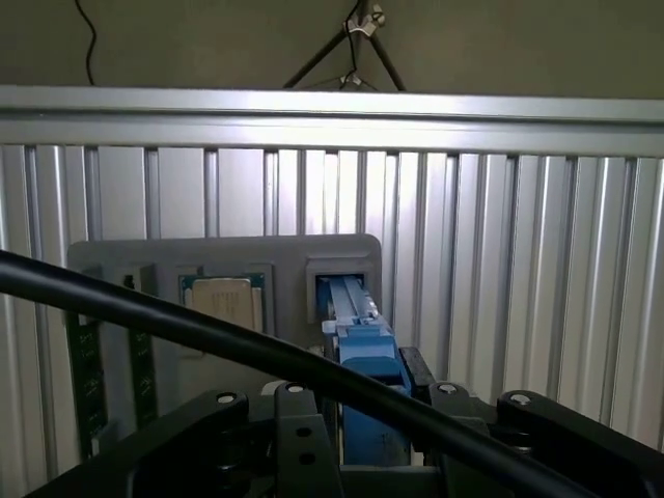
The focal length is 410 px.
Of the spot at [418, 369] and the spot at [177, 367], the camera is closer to the spot at [418, 369].
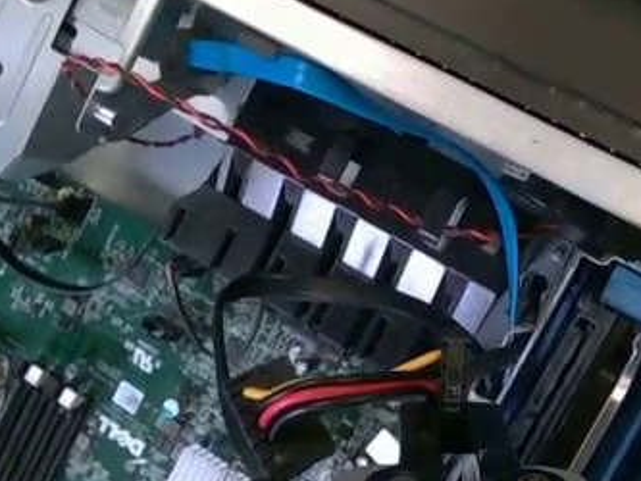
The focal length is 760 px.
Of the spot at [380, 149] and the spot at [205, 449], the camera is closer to the spot at [380, 149].
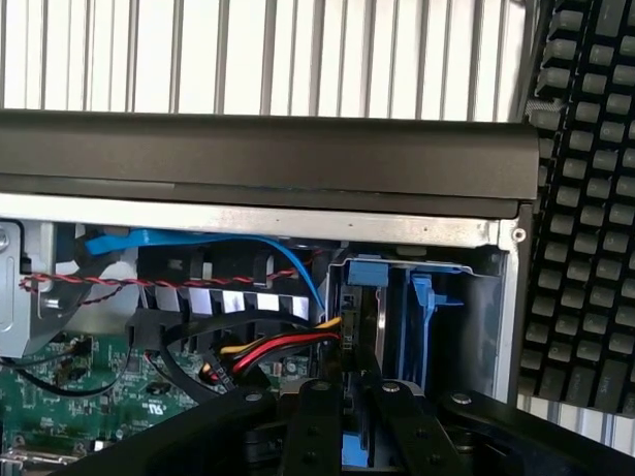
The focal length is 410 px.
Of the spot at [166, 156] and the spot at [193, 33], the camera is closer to the spot at [166, 156].
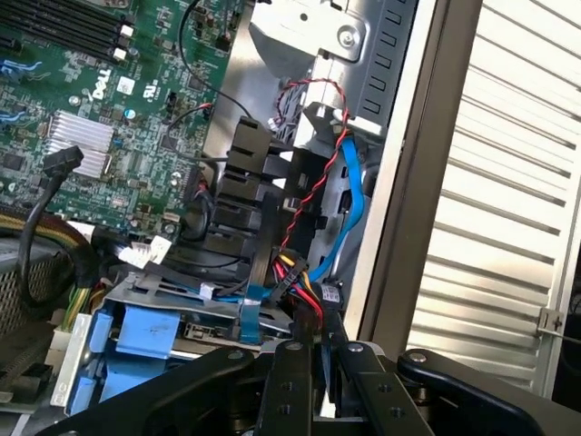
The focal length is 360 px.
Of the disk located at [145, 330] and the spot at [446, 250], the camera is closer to the disk located at [145, 330].
